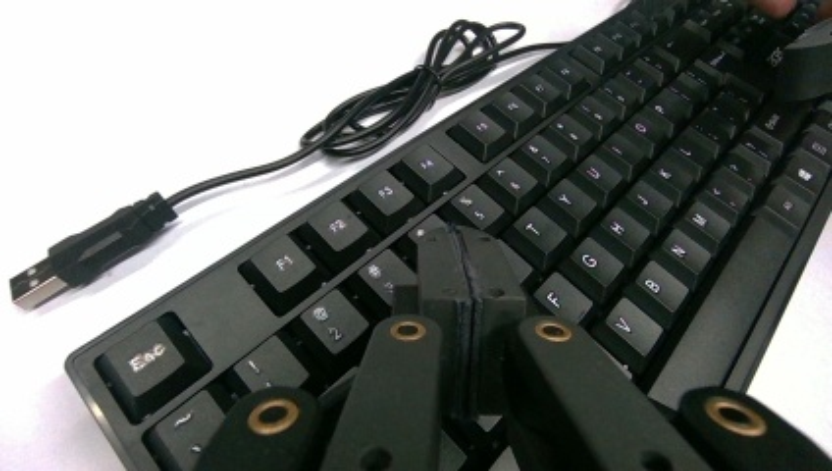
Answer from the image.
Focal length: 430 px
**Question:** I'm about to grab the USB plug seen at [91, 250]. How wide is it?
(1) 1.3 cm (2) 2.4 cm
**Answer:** (1) 1.3 cm

